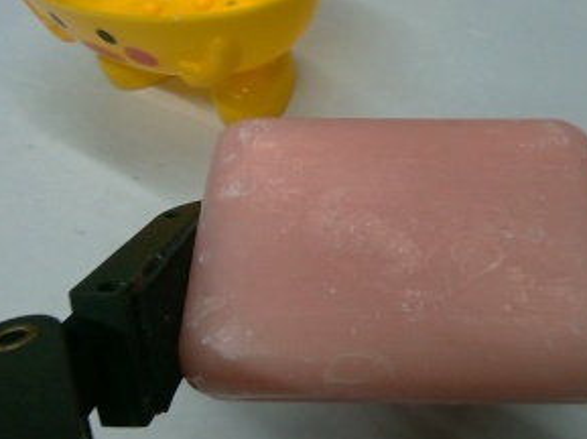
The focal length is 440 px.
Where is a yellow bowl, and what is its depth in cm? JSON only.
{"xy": [204, 23], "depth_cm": 12.2}
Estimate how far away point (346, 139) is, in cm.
8.0
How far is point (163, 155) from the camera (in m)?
0.170
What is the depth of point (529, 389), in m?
0.062
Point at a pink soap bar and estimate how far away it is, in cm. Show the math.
Pixel: (411, 277)
Edge pixels: (414, 120), (414, 401)
Apparent span = 401 - 120 = 281 px
Actual span: about 4.7 cm
Depth = focal length * actual span / apparent span = 440 * 4.7 / 281 = 7.4 cm
